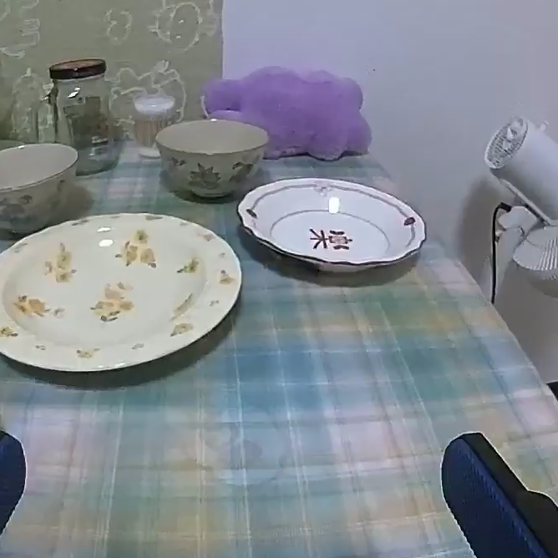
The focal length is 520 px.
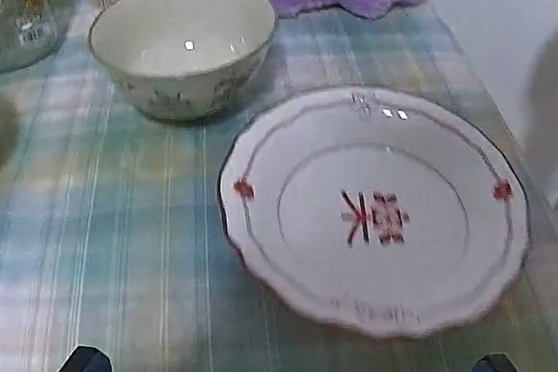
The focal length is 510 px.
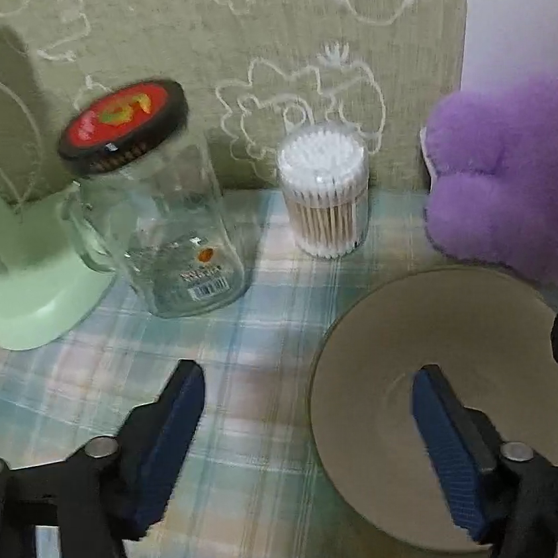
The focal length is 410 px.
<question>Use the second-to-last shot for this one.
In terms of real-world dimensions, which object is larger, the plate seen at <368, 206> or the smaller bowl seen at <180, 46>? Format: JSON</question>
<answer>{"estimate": "plate"}</answer>
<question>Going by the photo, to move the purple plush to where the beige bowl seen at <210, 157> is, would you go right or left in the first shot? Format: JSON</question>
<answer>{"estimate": "left"}</answer>
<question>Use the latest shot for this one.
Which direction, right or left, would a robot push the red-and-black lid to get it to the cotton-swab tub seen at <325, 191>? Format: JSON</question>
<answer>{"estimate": "right"}</answer>
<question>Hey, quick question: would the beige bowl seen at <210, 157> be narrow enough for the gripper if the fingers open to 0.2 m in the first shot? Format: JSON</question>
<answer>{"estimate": true}</answer>
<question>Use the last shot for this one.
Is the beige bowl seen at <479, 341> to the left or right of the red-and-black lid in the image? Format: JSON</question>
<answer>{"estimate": "right"}</answer>
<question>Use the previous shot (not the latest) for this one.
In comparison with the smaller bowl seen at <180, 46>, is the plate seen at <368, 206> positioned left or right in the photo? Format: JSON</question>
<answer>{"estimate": "right"}</answer>
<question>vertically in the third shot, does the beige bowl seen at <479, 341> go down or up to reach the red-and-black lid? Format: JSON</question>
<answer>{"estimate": "up"}</answer>
